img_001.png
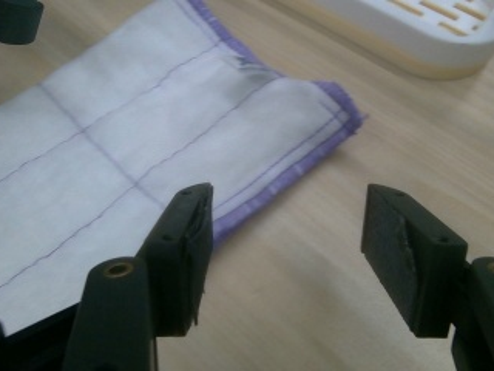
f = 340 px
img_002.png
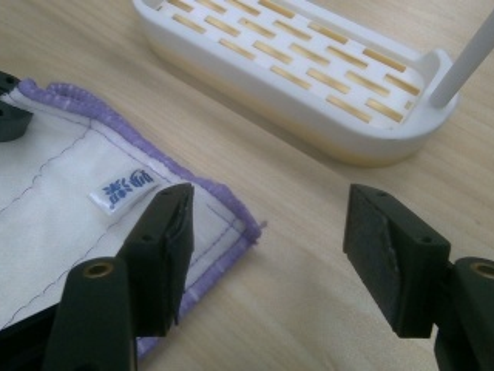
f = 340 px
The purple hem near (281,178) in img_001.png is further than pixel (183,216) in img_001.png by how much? 78 mm
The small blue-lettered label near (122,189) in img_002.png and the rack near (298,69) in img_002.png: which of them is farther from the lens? the rack
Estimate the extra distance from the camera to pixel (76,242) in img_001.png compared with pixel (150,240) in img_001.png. 84 mm
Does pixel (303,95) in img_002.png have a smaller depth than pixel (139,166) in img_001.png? yes
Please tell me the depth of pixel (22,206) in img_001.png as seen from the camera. 162 mm
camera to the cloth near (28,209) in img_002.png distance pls 144 mm
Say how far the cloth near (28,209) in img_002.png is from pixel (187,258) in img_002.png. 100 mm
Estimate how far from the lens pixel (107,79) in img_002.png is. 178 mm
